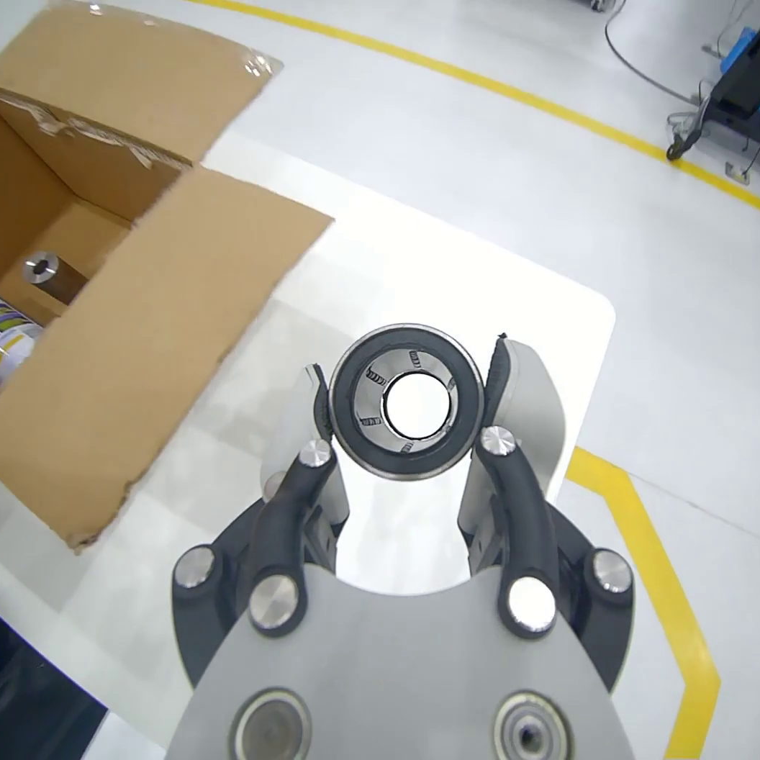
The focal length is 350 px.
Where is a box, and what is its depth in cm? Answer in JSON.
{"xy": [88, 135], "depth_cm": 25.9}
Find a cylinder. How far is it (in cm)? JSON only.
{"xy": [53, 276], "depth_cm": 32.9}
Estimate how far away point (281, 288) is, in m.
0.394
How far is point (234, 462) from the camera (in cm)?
33.2
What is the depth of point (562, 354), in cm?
38.2
